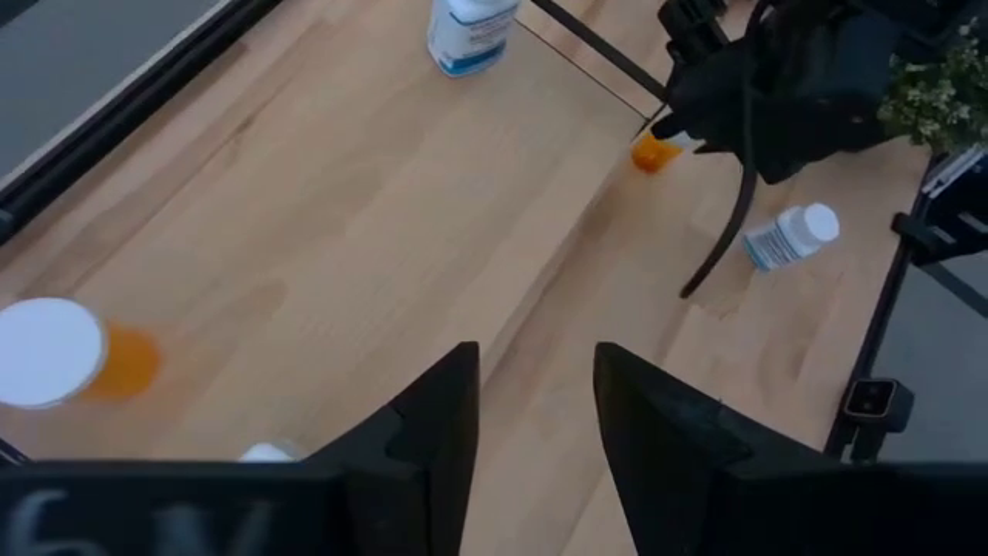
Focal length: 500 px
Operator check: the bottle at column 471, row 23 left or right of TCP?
Relative to my fingers, the bottle at column 471, row 23 is on my left.
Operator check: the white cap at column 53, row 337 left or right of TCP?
Relative to my fingers, the white cap at column 53, row 337 is on my left.
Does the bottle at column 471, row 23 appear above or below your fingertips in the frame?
In the frame, the bottle at column 471, row 23 is above the fingertips.
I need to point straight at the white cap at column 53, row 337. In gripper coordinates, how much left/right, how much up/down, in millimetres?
To line the gripper up with the white cap at column 53, row 337 in its own frame, it should move 197 mm left and 37 mm down.
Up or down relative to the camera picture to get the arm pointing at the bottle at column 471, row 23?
From the wrist cam's viewpoint, getting the tool on the bottle at column 471, row 23 means going up.
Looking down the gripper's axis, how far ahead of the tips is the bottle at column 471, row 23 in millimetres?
To be level with the bottle at column 471, row 23, the gripper must still advance 248 mm.
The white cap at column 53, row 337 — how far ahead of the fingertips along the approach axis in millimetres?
The gripper's remaining advance to be level with the white cap at column 53, row 337 is 90 mm.
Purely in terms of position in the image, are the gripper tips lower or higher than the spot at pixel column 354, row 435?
The gripper tips are higher in the image.
